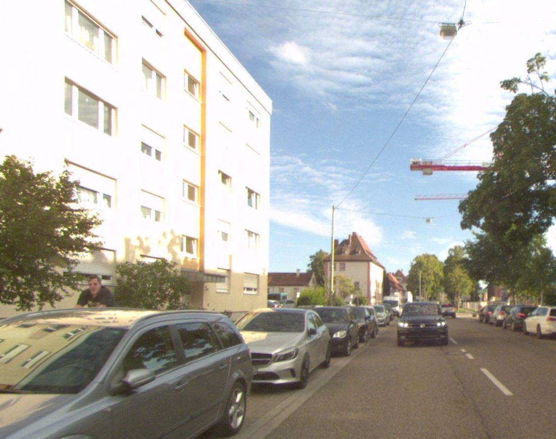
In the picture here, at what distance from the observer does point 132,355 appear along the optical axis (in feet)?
13.6

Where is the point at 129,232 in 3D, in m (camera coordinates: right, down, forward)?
(-5.53, 0.69, 21.03)

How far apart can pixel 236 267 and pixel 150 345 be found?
82.3 feet

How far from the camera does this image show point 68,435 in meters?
3.25

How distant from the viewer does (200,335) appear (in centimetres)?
538

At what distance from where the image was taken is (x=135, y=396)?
367cm

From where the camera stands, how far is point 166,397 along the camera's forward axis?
422cm

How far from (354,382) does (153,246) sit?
14943 millimetres

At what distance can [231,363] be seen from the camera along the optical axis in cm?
569

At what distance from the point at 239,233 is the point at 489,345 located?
1781 centimetres

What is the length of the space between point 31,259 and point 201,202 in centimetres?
1647

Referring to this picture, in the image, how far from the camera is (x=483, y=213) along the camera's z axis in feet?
57.4

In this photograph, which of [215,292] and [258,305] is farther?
[258,305]

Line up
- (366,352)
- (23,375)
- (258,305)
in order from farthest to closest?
(258,305) → (366,352) → (23,375)

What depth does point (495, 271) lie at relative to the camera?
42.9m

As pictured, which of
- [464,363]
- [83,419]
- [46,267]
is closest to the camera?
[83,419]

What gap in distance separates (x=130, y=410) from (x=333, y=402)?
4.59 metres

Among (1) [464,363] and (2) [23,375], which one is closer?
(2) [23,375]

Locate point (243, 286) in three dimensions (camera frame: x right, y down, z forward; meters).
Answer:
(-1.89, 4.20, 30.22)

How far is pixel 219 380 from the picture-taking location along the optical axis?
16.7ft

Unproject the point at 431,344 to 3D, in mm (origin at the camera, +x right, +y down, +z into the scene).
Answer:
(6159, 5002, 17364)

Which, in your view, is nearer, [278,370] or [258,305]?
[278,370]

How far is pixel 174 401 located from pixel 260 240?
2905 centimetres
